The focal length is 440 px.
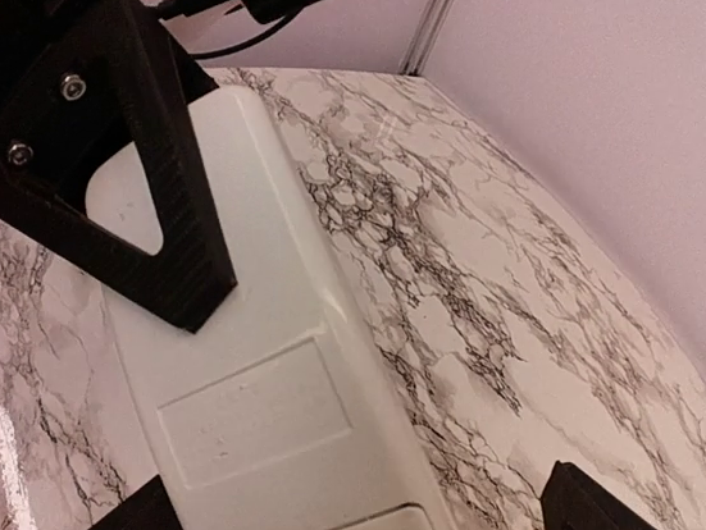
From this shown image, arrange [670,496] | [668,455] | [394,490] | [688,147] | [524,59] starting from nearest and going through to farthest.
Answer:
[394,490]
[670,496]
[668,455]
[688,147]
[524,59]

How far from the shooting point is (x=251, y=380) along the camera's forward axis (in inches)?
3.12

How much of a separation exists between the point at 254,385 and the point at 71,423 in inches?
8.20

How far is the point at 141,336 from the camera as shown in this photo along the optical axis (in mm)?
86

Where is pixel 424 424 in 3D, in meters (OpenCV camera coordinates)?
(0.049, 0.109, 0.287)

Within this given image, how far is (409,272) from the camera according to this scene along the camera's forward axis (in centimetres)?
38.5

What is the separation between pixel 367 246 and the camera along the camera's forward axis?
1.280ft

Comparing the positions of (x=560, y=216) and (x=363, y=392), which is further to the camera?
(x=560, y=216)

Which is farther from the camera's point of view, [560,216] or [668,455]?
[560,216]

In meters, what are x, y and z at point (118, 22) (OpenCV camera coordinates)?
(-0.054, -0.056, 0.081)

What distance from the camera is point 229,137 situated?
3.58 inches

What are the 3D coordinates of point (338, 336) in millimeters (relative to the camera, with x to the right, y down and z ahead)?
(-3, 13, 78)

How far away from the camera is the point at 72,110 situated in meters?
0.086

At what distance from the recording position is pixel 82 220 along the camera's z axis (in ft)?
0.280

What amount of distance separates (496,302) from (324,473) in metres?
0.349

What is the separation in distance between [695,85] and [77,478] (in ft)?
2.335

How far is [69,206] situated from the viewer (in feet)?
0.299

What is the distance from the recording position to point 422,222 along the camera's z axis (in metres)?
0.441

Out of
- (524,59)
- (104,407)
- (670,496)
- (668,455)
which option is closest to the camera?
(104,407)

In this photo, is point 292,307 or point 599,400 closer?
point 292,307

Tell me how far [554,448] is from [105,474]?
31.4 centimetres

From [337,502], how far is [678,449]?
45.1 cm

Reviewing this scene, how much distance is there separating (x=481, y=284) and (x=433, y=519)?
353mm
